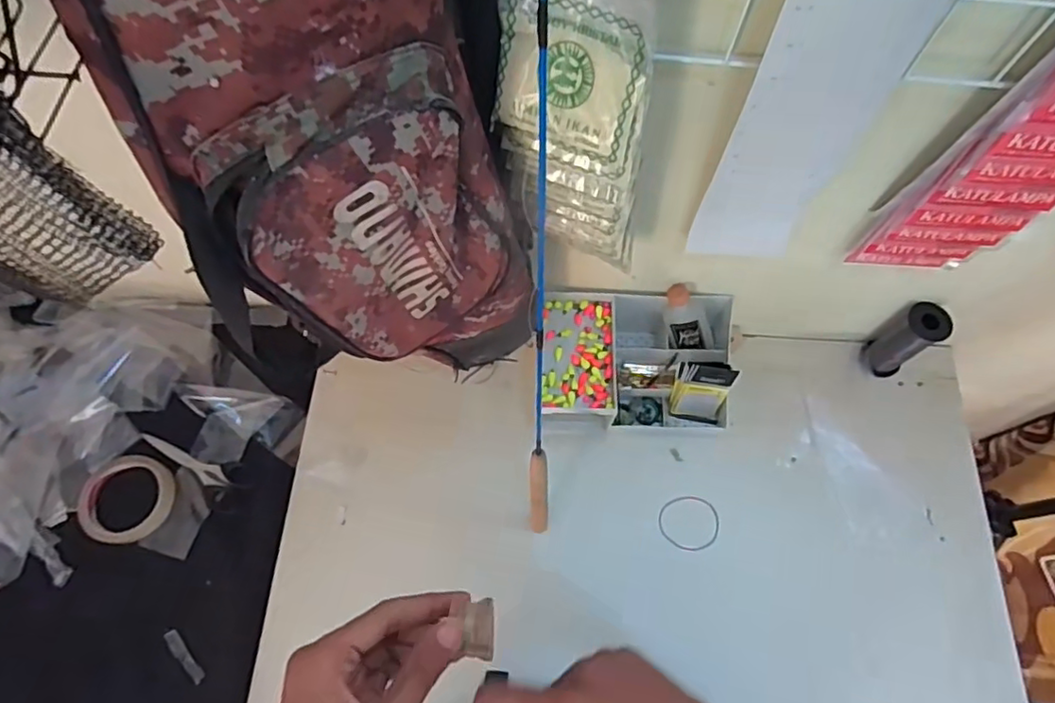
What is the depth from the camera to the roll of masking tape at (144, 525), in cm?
67.6
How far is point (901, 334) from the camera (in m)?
0.713
